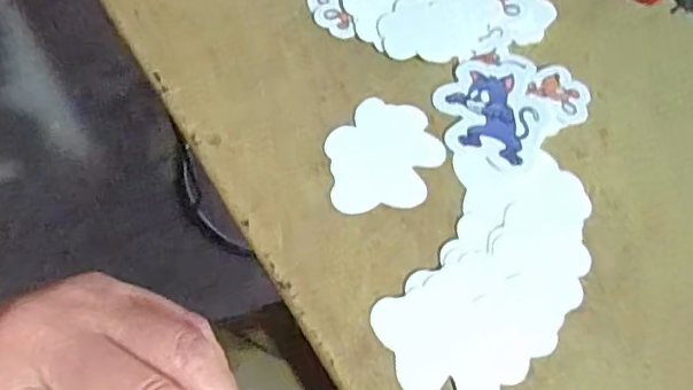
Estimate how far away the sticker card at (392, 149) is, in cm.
30.8
